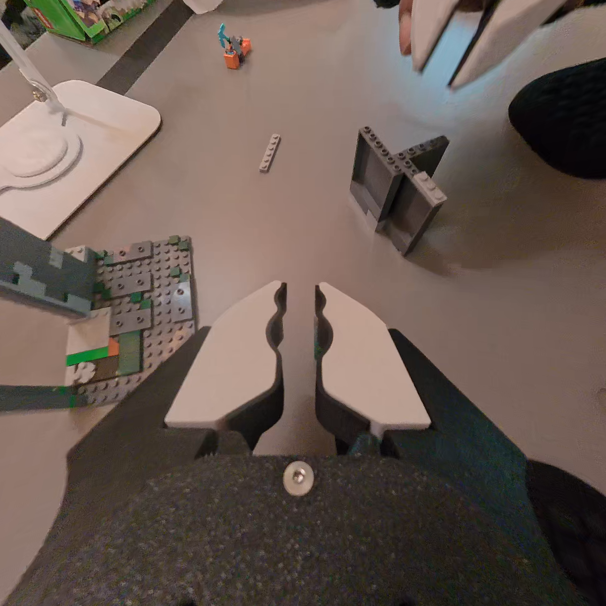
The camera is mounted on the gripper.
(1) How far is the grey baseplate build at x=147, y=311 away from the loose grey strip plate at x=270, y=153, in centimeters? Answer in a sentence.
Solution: The loose grey strip plate at x=270, y=153 lies at a distance from the grey baseplate build at x=147, y=311 of about 18.9 cm.
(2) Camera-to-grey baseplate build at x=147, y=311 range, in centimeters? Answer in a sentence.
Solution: The grey baseplate build at x=147, y=311 lies at roughly 20.0 cm from the camera.
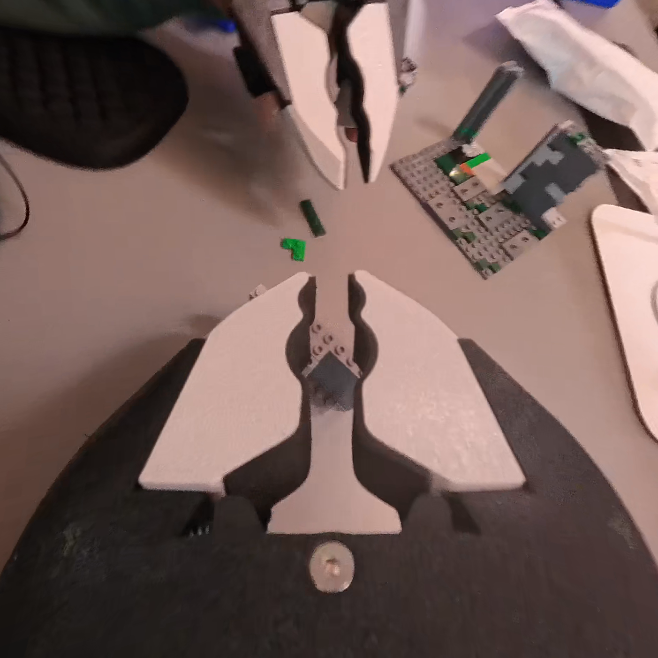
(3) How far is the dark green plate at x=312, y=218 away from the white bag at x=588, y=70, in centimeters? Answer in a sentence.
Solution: The white bag at x=588, y=70 lies at a distance from the dark green plate at x=312, y=218 of about 34.6 cm.
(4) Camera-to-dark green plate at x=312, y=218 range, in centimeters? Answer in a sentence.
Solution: The dark green plate at x=312, y=218 lies at roughly 28.0 cm from the camera.
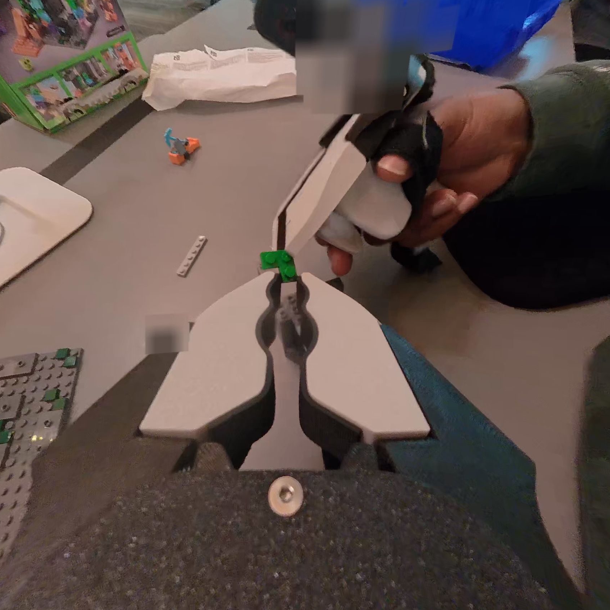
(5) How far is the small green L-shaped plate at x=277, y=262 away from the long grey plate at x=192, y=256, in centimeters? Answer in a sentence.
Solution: The long grey plate at x=192, y=256 lies at a distance from the small green L-shaped plate at x=277, y=262 of about 16.5 cm.
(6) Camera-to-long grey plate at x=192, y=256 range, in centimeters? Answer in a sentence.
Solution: The long grey plate at x=192, y=256 lies at roughly 27.1 cm from the camera.
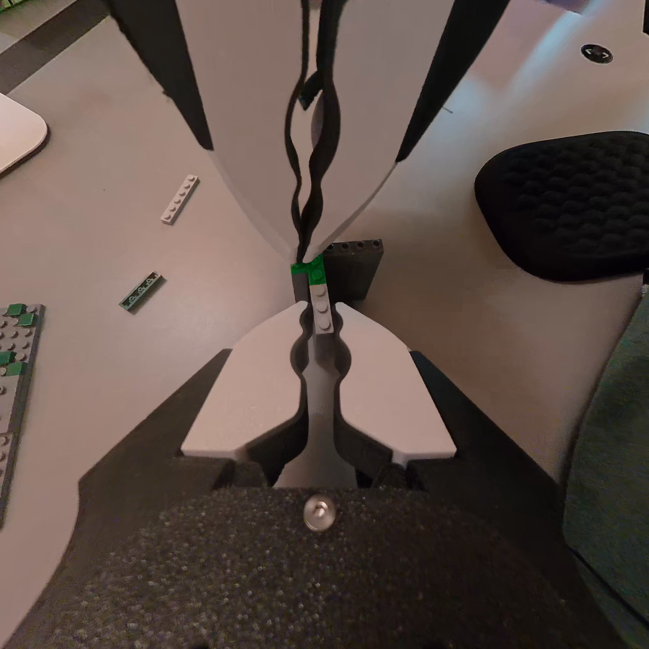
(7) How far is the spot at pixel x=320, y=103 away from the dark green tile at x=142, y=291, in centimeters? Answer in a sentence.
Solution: The dark green tile at x=142, y=291 lies at a distance from the spot at pixel x=320, y=103 of about 15.9 cm.
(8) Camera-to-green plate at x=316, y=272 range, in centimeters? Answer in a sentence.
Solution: The green plate at x=316, y=272 lies at roughly 12.8 cm from the camera.
